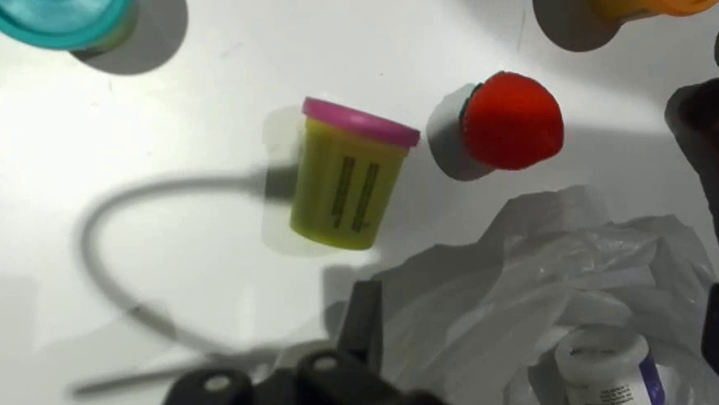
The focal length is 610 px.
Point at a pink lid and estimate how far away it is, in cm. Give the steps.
Location: (357, 122)
Edge pixels: (302, 106), (419, 141)
Span in pixels = sqrt((419 - 302)**2 + (141 - 106)**2) = 122 px
True span ~ 4.9 cm
Distance = focal length * true span / span in pixels = 610 * 4.9 / 122 = 24.5 cm
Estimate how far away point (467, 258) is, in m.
0.309
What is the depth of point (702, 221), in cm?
34.7
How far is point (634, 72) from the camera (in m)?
0.324
